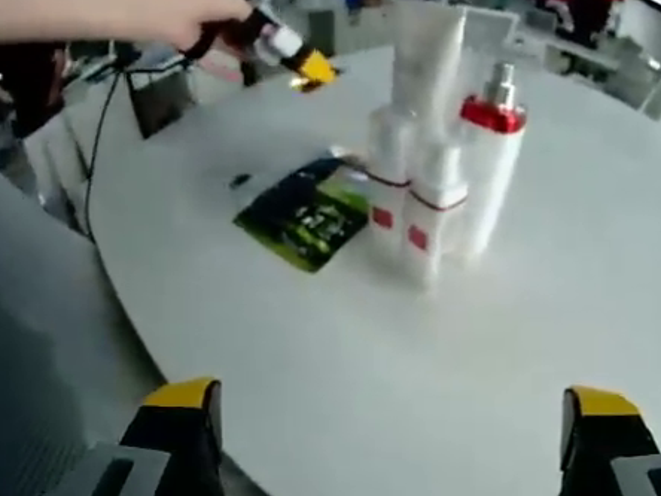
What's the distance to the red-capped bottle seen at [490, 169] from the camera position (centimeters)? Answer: Looks like 16.7 cm.
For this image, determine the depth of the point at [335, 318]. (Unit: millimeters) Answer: Maybe 216 mm.
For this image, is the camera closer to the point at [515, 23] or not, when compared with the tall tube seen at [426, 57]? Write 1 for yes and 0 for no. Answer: 0
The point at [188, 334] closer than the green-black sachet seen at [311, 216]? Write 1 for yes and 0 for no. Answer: 1
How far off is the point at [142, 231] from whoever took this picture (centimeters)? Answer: Depth: 31.0 cm.
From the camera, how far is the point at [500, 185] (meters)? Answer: Around 0.179 m.
